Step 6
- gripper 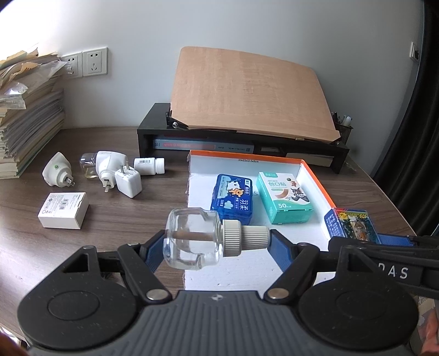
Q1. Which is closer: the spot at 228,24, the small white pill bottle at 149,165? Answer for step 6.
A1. The small white pill bottle at 149,165 is the nearer one.

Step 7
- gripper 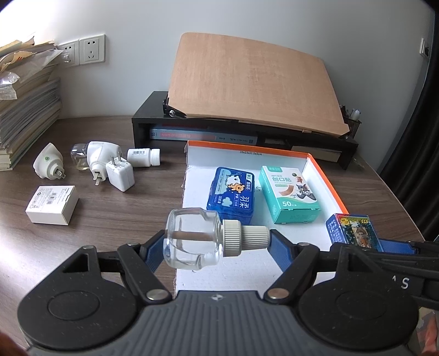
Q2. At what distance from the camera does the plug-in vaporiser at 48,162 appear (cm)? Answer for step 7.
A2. I'd say 25 cm.

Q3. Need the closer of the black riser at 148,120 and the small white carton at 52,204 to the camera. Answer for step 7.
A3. That's the small white carton.

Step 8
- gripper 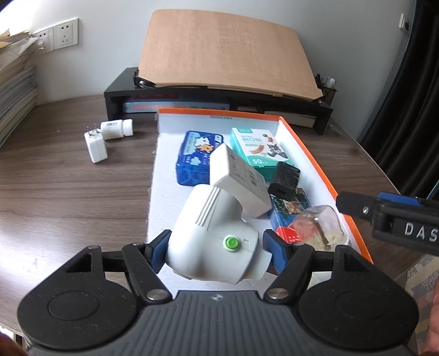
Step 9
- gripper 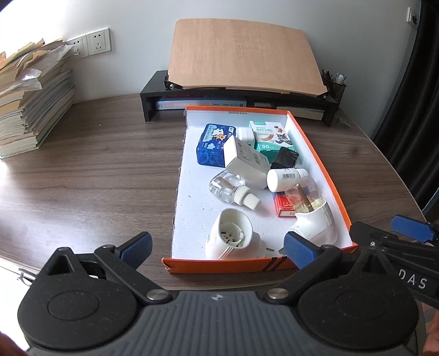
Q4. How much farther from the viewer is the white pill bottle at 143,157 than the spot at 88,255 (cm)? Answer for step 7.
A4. It's 24 cm farther away.

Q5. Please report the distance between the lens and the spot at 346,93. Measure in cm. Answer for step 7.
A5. It's 51 cm away.

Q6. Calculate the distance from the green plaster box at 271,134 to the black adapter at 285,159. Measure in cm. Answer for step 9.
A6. Somewhere around 8 cm.

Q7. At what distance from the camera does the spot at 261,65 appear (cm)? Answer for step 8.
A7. Roughly 36 cm.

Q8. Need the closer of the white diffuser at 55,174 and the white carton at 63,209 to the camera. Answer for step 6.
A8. Closer: the white carton

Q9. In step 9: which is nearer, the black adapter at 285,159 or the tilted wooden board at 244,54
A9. The black adapter is the nearer one.

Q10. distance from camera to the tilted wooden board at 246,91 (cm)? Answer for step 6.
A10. About 41 cm from the camera.

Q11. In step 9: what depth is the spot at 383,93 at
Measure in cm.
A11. Maybe 58 cm.

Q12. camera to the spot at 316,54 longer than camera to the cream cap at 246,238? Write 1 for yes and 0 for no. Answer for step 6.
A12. 1

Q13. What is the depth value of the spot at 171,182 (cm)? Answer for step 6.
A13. The camera is 36 cm from the spot at 171,182.

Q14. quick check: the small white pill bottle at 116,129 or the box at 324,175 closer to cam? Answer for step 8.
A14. Closer: the box

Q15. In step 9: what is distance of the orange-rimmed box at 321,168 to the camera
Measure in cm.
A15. About 29 cm.

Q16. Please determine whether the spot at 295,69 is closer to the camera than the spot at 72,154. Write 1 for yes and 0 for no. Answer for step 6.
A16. 0

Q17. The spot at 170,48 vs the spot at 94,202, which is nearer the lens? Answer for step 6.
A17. the spot at 94,202

